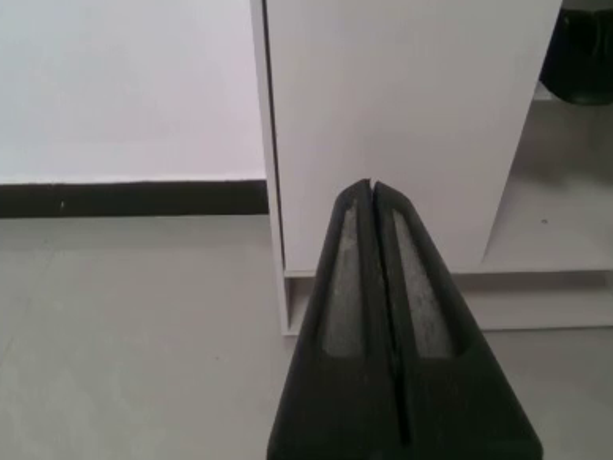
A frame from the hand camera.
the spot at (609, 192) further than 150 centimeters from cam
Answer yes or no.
no
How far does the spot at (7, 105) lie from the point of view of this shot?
70.4 centimeters
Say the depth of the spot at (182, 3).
62.2 centimeters
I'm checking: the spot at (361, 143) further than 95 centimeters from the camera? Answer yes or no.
no
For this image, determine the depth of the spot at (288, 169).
48.1 centimeters
